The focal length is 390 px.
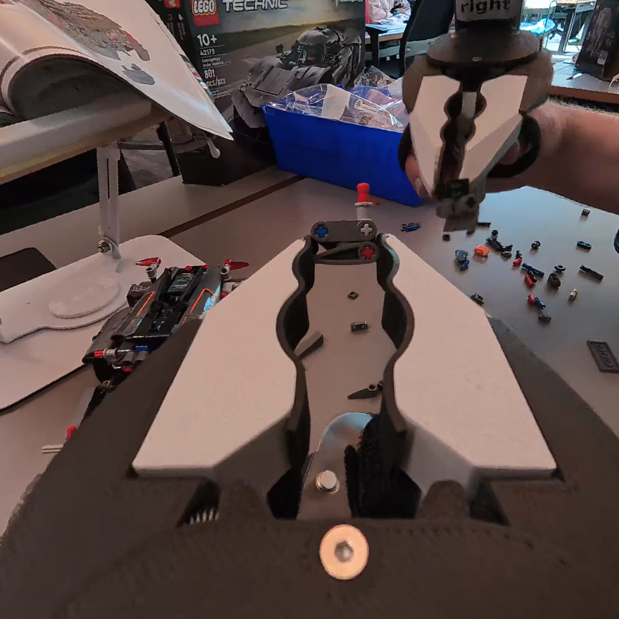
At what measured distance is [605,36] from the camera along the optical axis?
1.384 meters

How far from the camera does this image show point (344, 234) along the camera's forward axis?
0.444 ft

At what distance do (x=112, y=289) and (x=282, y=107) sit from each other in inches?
14.59

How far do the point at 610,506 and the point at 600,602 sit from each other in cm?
1.6

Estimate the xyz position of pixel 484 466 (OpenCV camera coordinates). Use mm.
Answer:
(28, 25, 62)

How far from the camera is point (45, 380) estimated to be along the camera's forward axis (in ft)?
1.114

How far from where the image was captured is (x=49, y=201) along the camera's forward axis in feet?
3.566

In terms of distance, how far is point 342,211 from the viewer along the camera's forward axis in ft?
1.751

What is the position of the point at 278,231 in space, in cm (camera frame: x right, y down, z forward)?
(-3.8, -10.3, 50.3)

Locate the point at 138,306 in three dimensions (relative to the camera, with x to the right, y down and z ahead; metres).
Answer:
(-0.129, -0.004, 0.313)

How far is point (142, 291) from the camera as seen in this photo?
0.358 metres

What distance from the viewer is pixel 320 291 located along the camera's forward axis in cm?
40.6

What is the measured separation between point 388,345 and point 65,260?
1.283 feet

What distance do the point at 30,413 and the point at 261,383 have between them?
317 millimetres

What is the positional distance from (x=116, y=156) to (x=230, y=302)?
347 millimetres

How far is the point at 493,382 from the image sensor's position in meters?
0.075

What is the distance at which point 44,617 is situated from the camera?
0.175ft
